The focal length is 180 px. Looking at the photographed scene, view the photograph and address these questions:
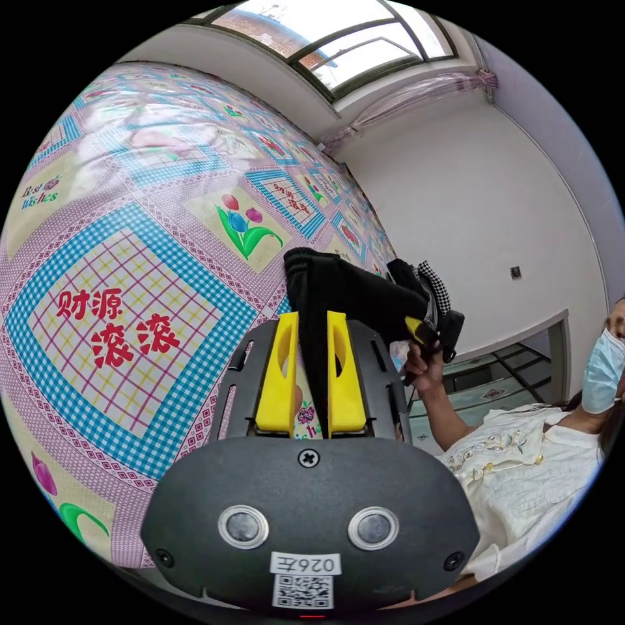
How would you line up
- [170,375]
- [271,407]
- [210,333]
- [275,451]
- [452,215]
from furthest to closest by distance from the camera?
[452,215] → [210,333] → [170,375] → [271,407] → [275,451]

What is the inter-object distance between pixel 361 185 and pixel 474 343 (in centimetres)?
177.1

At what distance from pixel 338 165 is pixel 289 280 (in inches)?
76.84

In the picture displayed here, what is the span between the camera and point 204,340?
0.19m

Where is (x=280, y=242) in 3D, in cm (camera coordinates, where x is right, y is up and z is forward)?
(-7.5, 15.7, 36.7)

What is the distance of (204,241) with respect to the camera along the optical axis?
22.6 centimetres

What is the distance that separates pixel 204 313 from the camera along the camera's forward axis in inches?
7.89

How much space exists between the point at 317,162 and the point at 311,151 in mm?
181

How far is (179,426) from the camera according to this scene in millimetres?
135

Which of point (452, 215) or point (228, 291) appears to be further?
point (452, 215)

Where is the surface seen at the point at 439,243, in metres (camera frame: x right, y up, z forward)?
(1.002, 0.592, 1.227)

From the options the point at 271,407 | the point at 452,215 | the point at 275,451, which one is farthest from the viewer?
the point at 452,215

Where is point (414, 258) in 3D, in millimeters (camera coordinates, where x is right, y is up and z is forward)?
(828, 495, 1380)

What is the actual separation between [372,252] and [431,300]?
451mm

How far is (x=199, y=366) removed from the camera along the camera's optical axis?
6.91 inches

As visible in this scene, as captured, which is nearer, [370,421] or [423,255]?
[370,421]

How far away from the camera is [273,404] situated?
6.9cm

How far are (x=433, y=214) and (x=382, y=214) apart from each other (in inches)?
18.38

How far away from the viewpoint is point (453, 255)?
3.854 ft

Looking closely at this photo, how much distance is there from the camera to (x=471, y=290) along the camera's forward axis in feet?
3.70

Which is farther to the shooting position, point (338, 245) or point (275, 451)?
point (338, 245)

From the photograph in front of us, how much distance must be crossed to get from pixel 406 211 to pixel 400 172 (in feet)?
1.38

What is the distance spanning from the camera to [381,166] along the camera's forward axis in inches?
54.18
